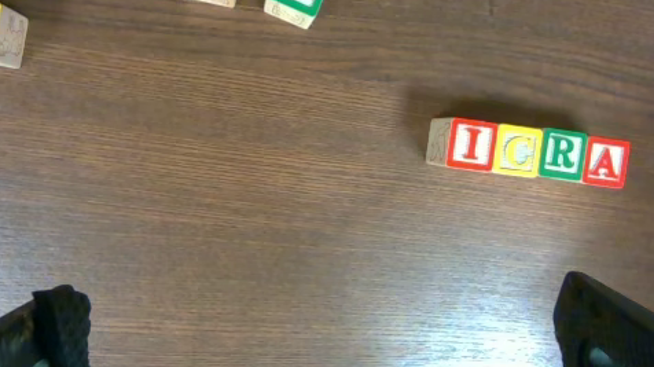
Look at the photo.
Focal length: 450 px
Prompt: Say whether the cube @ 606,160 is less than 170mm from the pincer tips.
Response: No

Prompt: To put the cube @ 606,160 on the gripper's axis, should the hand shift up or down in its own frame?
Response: Down

